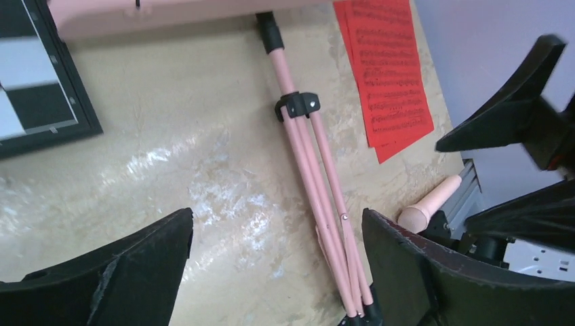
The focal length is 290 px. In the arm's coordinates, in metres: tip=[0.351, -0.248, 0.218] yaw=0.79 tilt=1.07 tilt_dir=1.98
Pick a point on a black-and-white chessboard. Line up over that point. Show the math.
Black-and-white chessboard: pixel (49, 118)
Where the gripper would land: (176, 204)
Offset right in the picture: about -0.111 m
Offset up in the picture: about 0.073 m
Picture right, in the arm's axes = (cos(yaw), sin(yaw)) = (cos(0.79), sin(0.79)) = (0.704, 0.710)
Picture up, in the arm's axes = (-sin(yaw), cos(yaw)) = (-0.710, 0.704)
Move = offset right * picture right + offset up * picture up = -0.111 * (0.704, 0.710) + 0.073 * (-0.710, 0.704) = (-0.130, -0.027) m
Goal = tip + move = (0.351, -0.248) + (-0.130, -0.027) = (0.221, -0.275) m
Distance to move = sqrt((-0.130)^2 + (-0.027)^2) = 0.133 m
Lined up before the move (within 0.02 m)? 0.133 >= 0.02, so no
